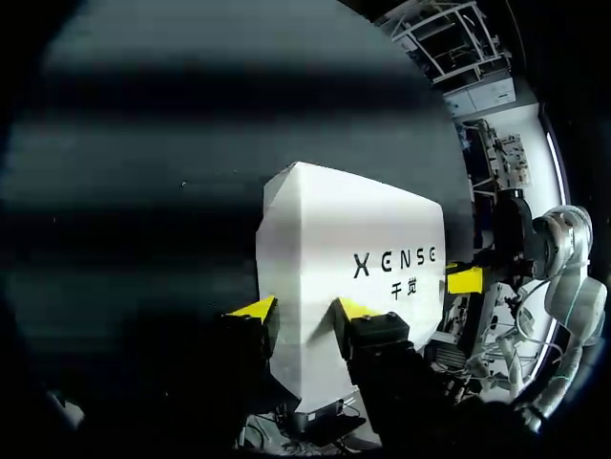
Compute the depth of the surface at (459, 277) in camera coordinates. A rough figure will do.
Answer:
15 cm.
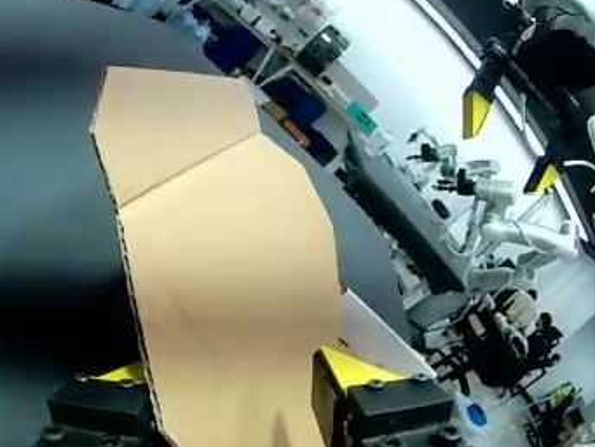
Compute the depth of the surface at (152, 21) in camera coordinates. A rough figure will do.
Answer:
61 cm.
